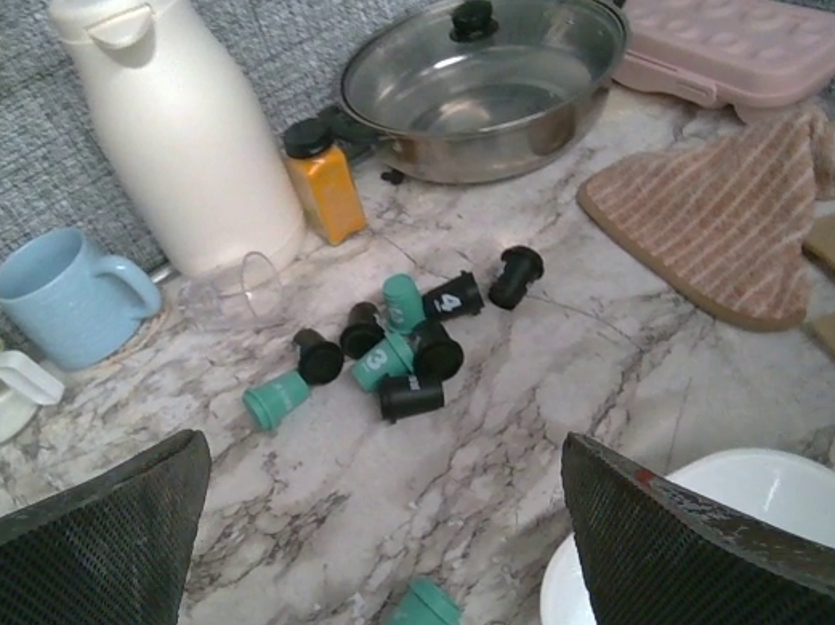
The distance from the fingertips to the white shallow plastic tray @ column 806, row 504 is 27 centimetres.
